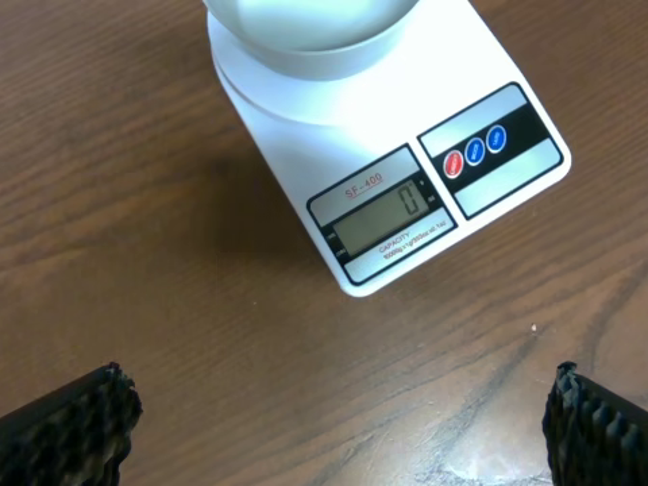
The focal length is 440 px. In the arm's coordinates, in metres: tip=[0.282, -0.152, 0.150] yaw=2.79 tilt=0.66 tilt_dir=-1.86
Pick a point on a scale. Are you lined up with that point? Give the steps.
Scale: at (411, 147)
Spot straight below the gripper: (353, 359)
Offset right in the picture ≈ 0.033 m
Offset up in the picture ≈ 0.116 m
Picture right, in the arm's axes = (cos(yaw), sin(yaw)) = (cos(2.79), sin(2.79)) = (-0.939, 0.344)
Picture up, in the arm's axes = (-sin(yaw), cos(yaw)) = (-0.344, -0.939)
Move = offset right · picture right + offset up · picture up = 0.033 · (-0.939, 0.344) + 0.116 · (-0.344, -0.939) = (-0.071, -0.098) m
Goal = tip + move = (0.282, -0.152) + (-0.071, -0.098) = (0.211, -0.250) m
Distance to move = √((-0.071)² + (-0.098)²) = 0.121 m
Lined up (within 0.02 m)? 0.121 ≥ 0.02, so no
